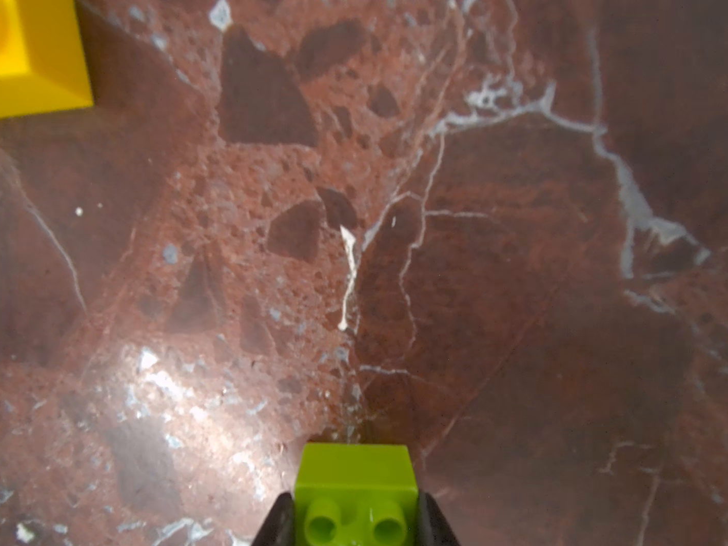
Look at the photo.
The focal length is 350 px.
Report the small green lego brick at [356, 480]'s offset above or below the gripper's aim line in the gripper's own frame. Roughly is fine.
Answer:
In the gripper frame, the vertical correction needed to align with the small green lego brick at [356, 480] is 13 mm up.
